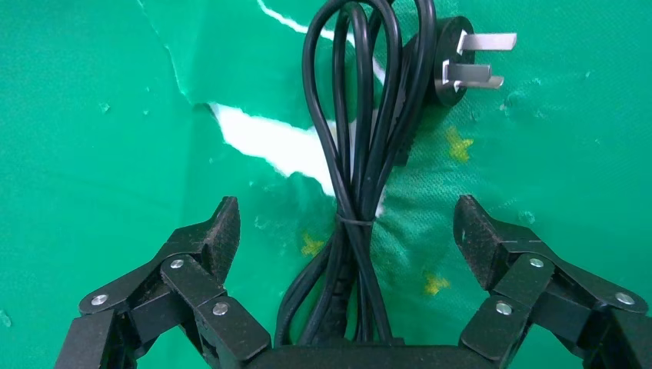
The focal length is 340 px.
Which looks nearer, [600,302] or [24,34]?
[600,302]

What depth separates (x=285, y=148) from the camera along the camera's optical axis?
18.5 cm

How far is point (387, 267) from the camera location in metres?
0.177

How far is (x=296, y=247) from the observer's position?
188 millimetres

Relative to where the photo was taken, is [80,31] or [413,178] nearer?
[413,178]

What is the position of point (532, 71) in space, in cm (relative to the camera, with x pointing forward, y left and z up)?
(15.2, -9.4, 5.4)

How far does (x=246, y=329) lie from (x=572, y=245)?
15.2 centimetres

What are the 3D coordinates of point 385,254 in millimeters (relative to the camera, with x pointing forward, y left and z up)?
(176, -31, -34)

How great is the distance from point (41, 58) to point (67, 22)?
32 mm

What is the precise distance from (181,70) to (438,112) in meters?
0.149

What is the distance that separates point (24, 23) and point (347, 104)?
0.234m

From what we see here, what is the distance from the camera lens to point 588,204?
151mm

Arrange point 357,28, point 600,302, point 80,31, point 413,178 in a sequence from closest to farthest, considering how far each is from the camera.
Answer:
point 600,302 < point 357,28 < point 413,178 < point 80,31

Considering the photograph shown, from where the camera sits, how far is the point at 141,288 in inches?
4.01

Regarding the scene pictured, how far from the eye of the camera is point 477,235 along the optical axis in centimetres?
13.2

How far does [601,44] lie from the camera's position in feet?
0.475

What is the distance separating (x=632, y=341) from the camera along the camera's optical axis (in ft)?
0.261
